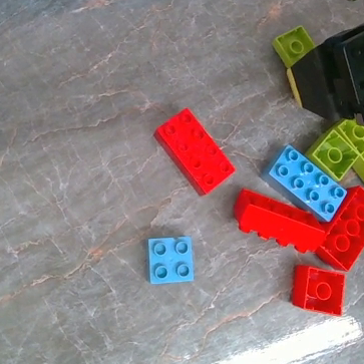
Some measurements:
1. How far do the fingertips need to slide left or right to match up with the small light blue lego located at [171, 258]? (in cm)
Left: 0.6 centimetres.
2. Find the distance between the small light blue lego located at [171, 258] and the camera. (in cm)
28.7 centimetres.
